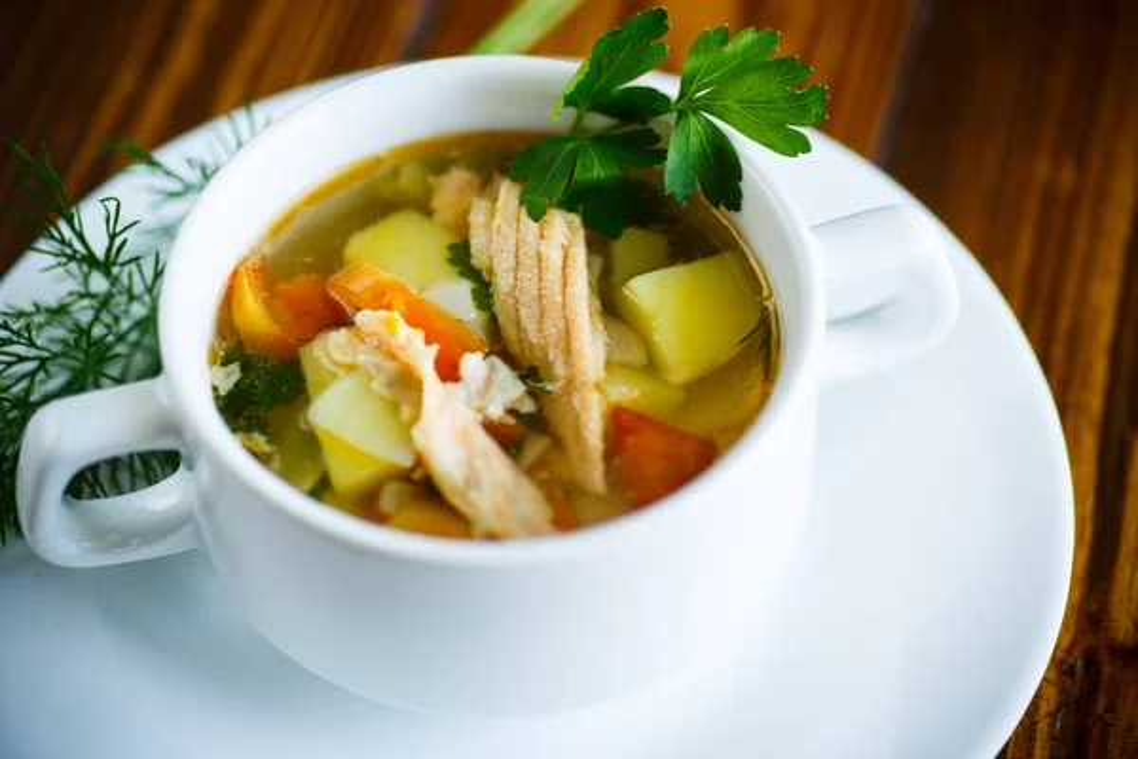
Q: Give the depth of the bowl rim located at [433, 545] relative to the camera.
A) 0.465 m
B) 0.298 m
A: B) 0.298 m
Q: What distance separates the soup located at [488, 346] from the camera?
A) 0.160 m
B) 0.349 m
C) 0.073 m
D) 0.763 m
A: B) 0.349 m
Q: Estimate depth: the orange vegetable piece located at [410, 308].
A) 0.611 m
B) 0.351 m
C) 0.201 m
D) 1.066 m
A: B) 0.351 m
